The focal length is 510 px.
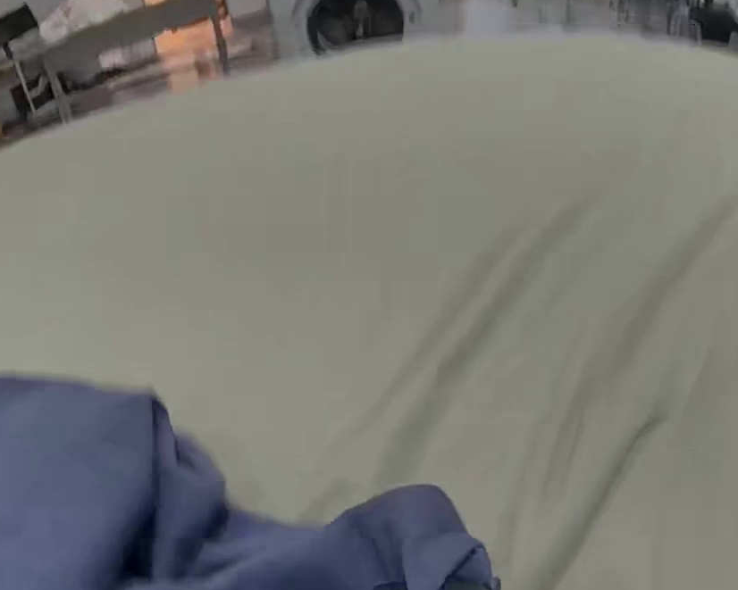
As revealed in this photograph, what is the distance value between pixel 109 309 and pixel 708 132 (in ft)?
1.661

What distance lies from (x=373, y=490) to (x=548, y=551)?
0.065 m

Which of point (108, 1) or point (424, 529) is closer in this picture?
point (424, 529)

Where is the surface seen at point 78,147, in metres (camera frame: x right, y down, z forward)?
(-0.418, -0.220, 0.647)

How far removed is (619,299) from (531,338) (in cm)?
5.5

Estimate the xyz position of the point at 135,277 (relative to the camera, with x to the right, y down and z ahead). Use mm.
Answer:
(-155, -15, 319)

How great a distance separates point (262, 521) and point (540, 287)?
0.171m

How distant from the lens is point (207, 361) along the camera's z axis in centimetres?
24.2

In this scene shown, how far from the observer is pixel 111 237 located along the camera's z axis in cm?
37.4

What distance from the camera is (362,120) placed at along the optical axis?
18.69 inches

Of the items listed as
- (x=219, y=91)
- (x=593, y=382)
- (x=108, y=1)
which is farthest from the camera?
(x=108, y=1)

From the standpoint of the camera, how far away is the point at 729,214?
27.8cm

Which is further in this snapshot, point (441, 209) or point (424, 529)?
point (441, 209)

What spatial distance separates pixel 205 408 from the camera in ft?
0.716

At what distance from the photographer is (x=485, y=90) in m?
0.508

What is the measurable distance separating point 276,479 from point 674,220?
0.888ft

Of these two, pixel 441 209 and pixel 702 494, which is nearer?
pixel 702 494

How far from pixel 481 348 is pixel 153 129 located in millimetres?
565

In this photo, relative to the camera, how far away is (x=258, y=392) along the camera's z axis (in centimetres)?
22.0

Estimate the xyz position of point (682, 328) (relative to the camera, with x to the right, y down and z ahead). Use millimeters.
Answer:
(146, 12, 207)

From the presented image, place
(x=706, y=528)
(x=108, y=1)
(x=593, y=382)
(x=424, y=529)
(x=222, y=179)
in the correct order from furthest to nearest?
1. (x=108, y=1)
2. (x=222, y=179)
3. (x=593, y=382)
4. (x=706, y=528)
5. (x=424, y=529)

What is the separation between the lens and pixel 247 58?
14.553ft

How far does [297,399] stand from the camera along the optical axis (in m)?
0.213
